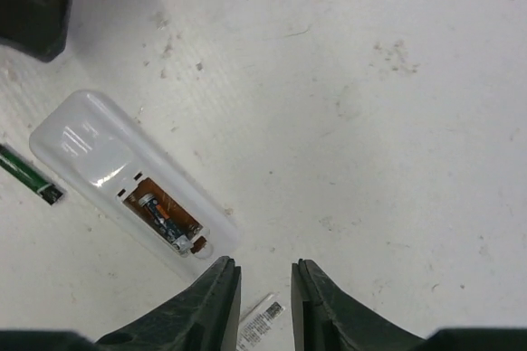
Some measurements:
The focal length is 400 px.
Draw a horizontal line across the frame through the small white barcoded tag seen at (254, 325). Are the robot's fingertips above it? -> Yep.
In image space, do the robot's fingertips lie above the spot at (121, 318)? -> Yep.
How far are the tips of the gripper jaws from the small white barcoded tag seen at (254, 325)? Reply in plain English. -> The distance from the fingertips to the small white barcoded tag seen at (254, 325) is 15.6 cm.
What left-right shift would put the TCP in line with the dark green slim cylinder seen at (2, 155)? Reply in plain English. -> Compared with the fingertips, the dark green slim cylinder seen at (2, 155) sits off to the side by 14.7 cm to the left.
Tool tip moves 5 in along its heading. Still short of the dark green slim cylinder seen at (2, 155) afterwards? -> Nope.
